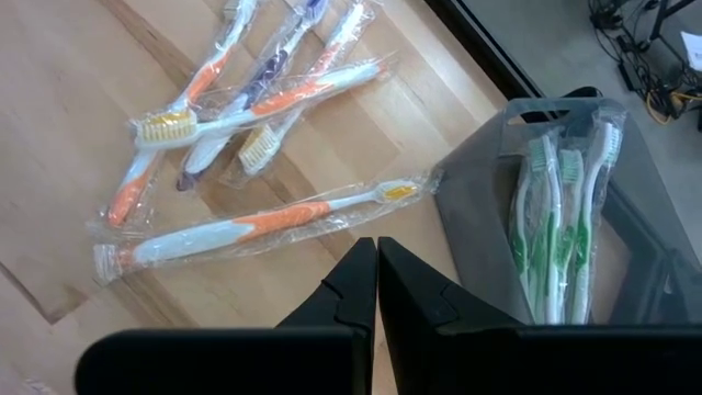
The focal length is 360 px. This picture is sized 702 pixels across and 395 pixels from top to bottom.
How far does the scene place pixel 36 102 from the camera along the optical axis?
185mm

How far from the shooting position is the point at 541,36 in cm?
201.1

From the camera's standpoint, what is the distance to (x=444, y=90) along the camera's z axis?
0.31 meters

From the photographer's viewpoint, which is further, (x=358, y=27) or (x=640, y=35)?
(x=640, y=35)

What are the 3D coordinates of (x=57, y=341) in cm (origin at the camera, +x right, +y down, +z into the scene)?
(-13.2, 6.7, 16.0)

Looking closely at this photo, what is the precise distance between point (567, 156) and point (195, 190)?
0.26m

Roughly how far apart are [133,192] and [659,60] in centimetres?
324.2

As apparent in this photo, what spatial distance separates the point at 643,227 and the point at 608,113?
13.7 cm

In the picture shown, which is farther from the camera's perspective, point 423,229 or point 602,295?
point 602,295

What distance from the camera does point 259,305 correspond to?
7.81 inches

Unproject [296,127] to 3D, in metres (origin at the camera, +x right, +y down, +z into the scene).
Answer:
(-0.036, -0.045, 0.240)

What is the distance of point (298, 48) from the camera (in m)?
0.26

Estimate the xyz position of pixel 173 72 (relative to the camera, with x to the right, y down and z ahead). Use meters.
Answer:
(-0.108, -0.075, 0.218)

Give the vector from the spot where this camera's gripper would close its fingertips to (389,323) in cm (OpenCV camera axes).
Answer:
(0.0, 1.4, -2.0)

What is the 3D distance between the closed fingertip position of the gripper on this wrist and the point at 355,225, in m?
0.12

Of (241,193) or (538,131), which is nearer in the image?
(241,193)

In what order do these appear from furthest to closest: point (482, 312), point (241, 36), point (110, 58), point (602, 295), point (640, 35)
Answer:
point (640, 35), point (602, 295), point (241, 36), point (110, 58), point (482, 312)

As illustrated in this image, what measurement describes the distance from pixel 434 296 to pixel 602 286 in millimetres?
327

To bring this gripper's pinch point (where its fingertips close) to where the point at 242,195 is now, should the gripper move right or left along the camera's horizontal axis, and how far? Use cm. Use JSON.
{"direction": "left", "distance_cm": 7.3}

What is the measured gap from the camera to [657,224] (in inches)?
11.83

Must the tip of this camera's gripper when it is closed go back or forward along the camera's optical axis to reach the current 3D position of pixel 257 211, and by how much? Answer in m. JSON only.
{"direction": "forward", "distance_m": 0.102}

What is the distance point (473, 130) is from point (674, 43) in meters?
3.10

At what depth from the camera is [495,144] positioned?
225 mm

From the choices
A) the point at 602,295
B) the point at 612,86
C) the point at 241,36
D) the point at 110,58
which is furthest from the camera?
the point at 612,86

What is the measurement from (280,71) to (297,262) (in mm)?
130

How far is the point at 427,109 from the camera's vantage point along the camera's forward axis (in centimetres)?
29.2

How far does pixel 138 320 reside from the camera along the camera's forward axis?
175mm
